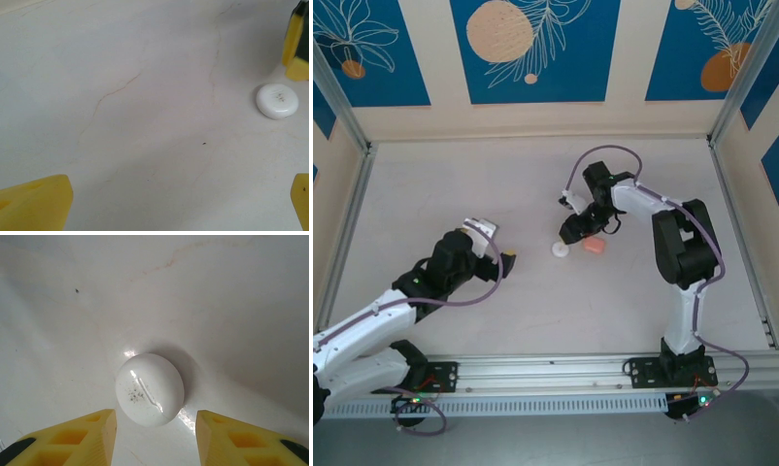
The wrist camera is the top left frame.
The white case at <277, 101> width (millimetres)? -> Roughly 50 mm
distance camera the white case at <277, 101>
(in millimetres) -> Roughly 268 mm
